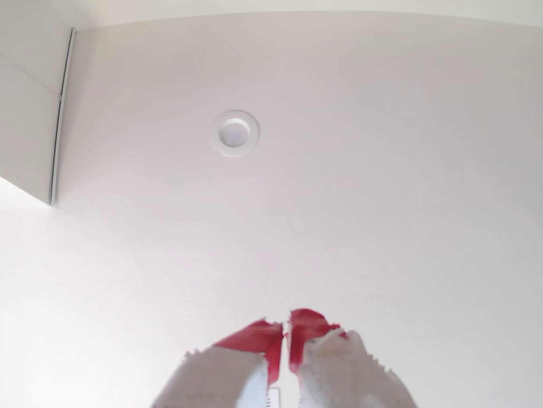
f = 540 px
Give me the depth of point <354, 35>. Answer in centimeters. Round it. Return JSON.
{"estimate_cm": 178}
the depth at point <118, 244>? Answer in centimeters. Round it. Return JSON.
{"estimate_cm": 167}
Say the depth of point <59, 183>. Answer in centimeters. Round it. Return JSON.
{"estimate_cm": 175}
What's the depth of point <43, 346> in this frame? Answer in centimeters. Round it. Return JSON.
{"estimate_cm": 161}
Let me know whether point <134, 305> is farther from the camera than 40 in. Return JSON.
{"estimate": true}
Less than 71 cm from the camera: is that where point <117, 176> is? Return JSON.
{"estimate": false}
